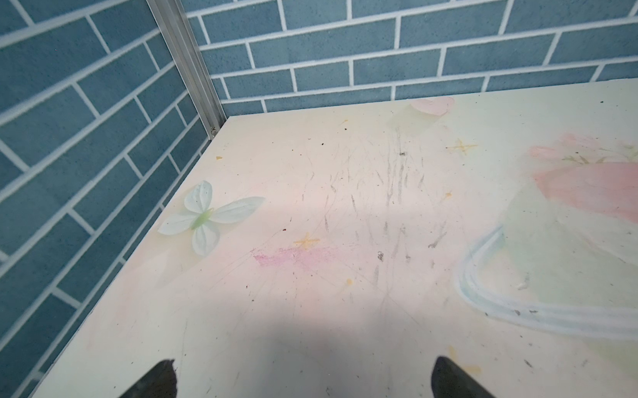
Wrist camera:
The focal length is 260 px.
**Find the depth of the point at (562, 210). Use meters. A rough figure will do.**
0.22 meters

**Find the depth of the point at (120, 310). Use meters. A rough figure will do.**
0.22 meters

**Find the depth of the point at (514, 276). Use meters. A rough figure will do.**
0.19 meters

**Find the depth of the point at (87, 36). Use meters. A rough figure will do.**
0.28 meters

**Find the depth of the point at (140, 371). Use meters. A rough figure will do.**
0.18 meters

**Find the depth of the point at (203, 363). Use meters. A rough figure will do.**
0.17 meters

